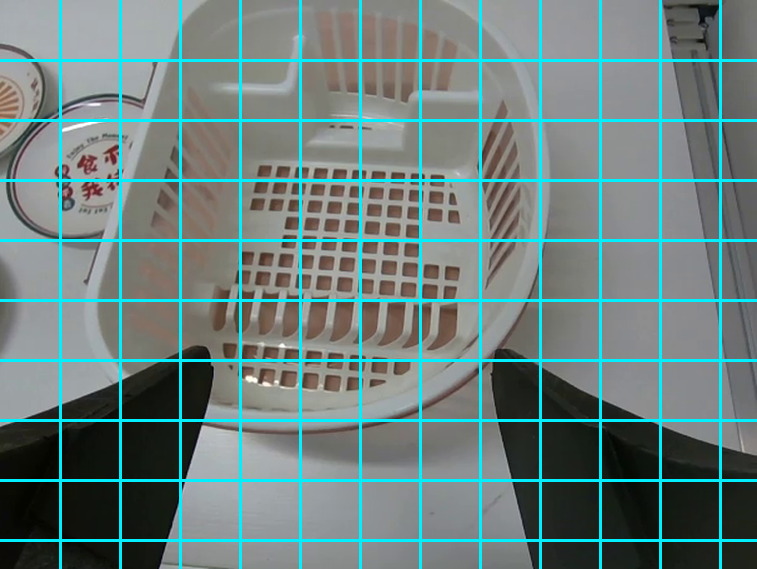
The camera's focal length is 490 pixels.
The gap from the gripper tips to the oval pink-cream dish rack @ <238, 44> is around 0.445 m.
